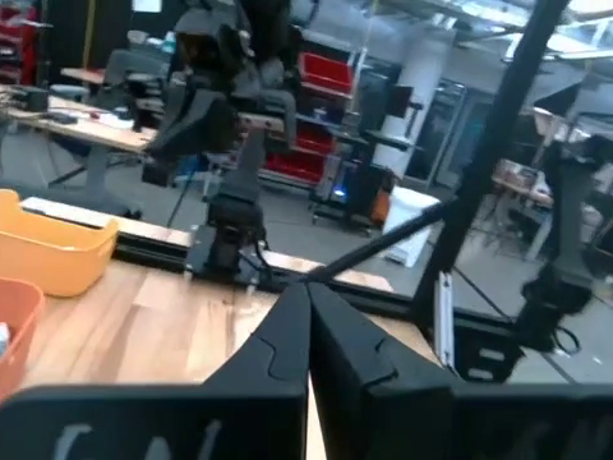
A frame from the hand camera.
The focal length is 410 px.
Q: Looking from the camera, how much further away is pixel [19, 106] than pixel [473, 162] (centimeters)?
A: 109.9 cm
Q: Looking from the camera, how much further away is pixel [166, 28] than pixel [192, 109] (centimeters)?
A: 375.8 cm
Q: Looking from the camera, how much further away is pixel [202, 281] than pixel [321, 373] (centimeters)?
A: 58.4 cm
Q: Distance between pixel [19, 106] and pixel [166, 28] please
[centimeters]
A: 279.5 cm
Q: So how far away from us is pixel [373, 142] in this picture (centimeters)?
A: 410.5 cm
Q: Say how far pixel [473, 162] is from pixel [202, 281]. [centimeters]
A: 47.3 cm
